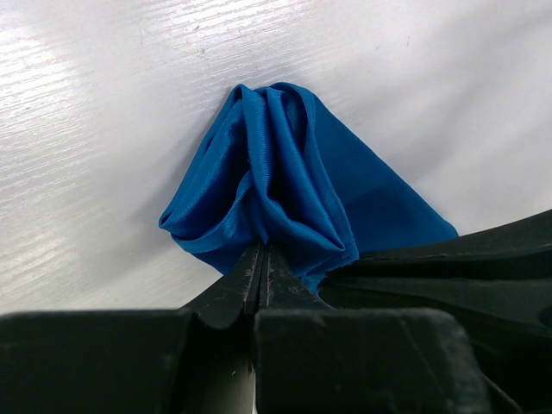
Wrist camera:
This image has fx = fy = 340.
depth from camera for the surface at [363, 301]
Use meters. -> Maybe 0.131 meters.
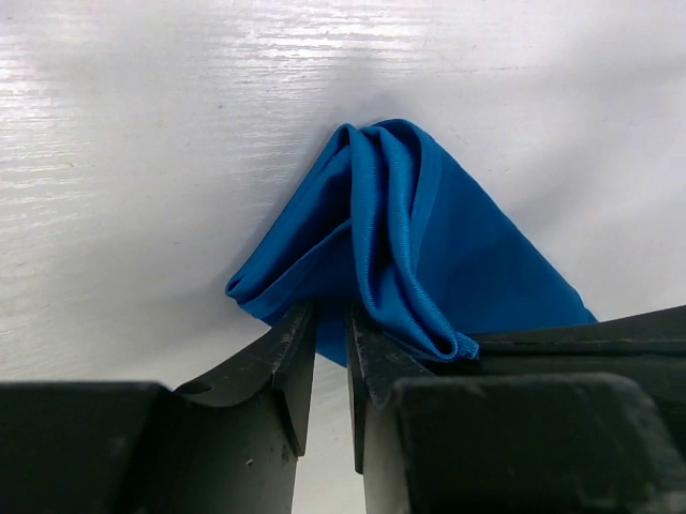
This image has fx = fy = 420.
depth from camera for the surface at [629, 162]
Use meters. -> Maybe 0.231 meters.
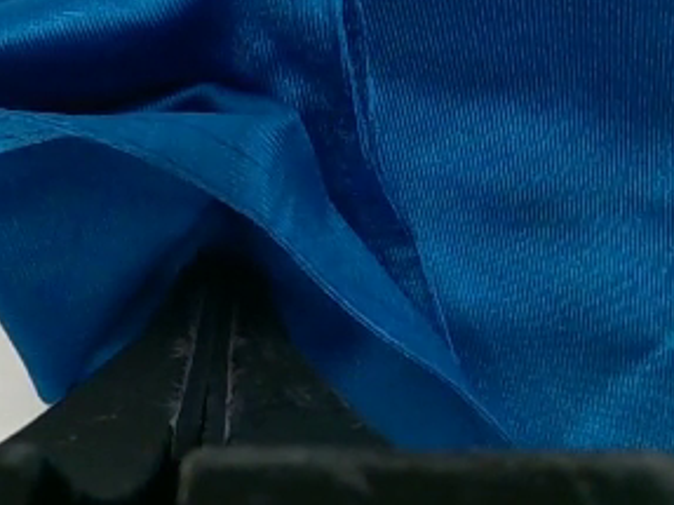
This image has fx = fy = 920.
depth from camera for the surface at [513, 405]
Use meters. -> Maybe 0.170 meters.
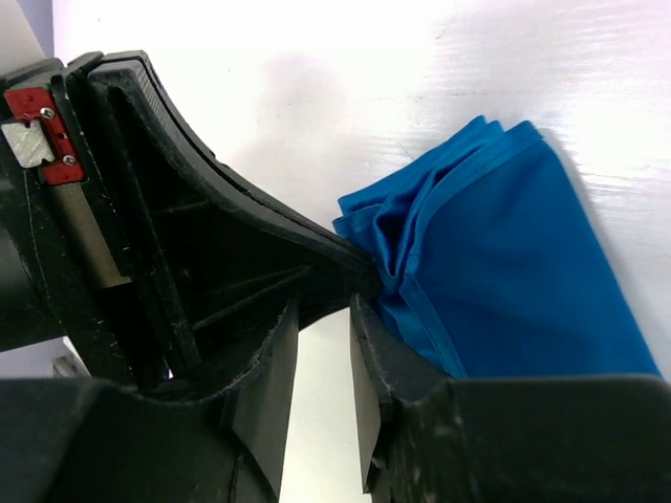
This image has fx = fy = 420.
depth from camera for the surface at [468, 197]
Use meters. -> Maybe 0.160 meters.
